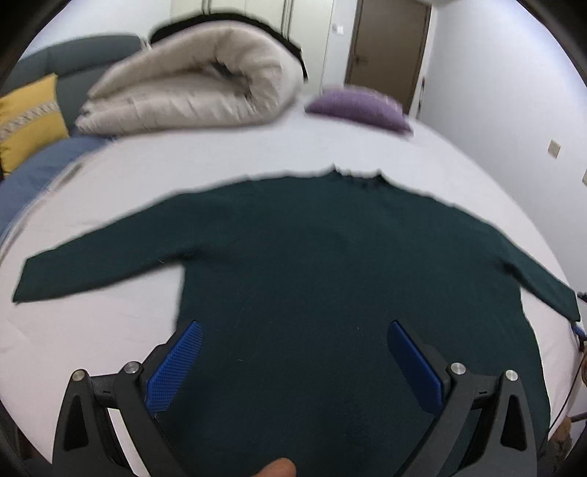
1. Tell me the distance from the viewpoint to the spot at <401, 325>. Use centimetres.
The depth is 9.9 centimetres.
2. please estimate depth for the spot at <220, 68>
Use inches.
About 19.4 inches from the camera.
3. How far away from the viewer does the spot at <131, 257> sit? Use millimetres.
Roughly 223 millimetres from the viewpoint.
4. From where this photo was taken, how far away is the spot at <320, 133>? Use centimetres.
58.7 centimetres, roughly.
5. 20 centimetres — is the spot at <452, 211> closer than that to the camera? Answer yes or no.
No
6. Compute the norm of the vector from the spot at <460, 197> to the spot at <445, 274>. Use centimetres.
31.6 centimetres or so.
